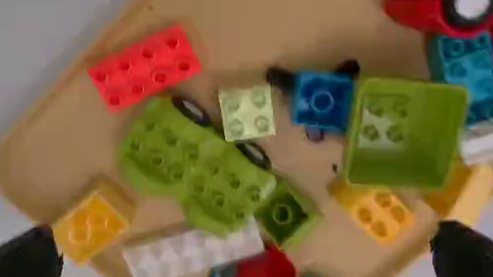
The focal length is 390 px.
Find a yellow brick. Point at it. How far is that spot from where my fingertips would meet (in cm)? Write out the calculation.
Where the fingertips would meet: pixel (247, 244), depth ≈ 9.5 cm
Yellow brick: pixel (92, 226), depth ≈ 25.7 cm
Forward = object depth − fingertip depth = 25.7 − 9.5 = 16.2 cm
Right of the fingertips ≈ -10.3 cm
Down from the fingertips ≈ 4.7 cm
Straight-line distance = √(forward² + right² + down²) = √(16.2² + (-10.3)² + 4.7²) = 19.8 cm
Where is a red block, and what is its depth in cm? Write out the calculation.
Pixel: (162, 60)
Edges: (100, 91), (190, 46)
Size in the image = √((190 − 100)² + (91 − 46)²) = 101 px
Actual size ≈ 6.4 cm
Depth = focal length × actual size / size in the image = 390 × 6.4 / 101 = 24.7 cm
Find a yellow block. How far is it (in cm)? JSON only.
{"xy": [374, 208], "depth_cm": 26.4}
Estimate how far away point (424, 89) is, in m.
0.22
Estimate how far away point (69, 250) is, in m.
0.26
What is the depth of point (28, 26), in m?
0.25
